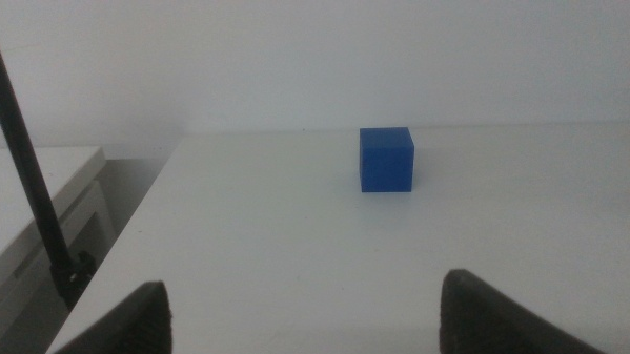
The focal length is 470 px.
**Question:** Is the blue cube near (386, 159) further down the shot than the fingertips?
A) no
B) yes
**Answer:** A

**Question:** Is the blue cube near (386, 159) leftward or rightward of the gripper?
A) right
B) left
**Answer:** A

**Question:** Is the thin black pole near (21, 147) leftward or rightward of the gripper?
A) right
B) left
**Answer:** B

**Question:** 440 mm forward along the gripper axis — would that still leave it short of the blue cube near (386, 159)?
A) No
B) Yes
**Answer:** A

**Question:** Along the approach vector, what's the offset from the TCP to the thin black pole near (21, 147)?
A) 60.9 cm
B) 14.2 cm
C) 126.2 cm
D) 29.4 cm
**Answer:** D

